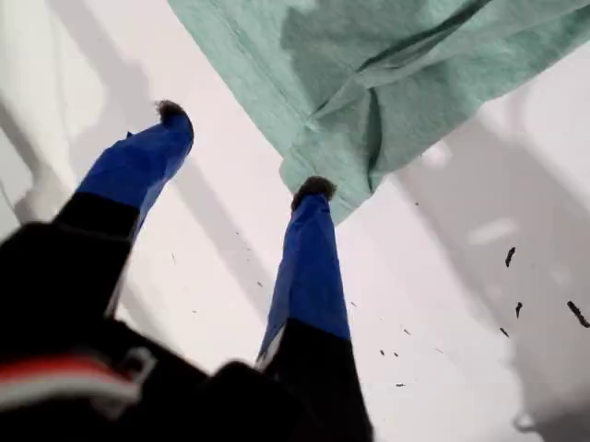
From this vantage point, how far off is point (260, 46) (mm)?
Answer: Approx. 228 mm
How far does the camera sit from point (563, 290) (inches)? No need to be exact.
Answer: Approx. 9 in
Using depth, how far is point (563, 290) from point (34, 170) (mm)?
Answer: Approx. 394 mm
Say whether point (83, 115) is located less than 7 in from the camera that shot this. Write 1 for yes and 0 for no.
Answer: 0
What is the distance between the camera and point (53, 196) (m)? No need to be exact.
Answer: Approx. 0.39 m
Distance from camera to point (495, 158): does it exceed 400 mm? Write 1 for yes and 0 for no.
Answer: 0
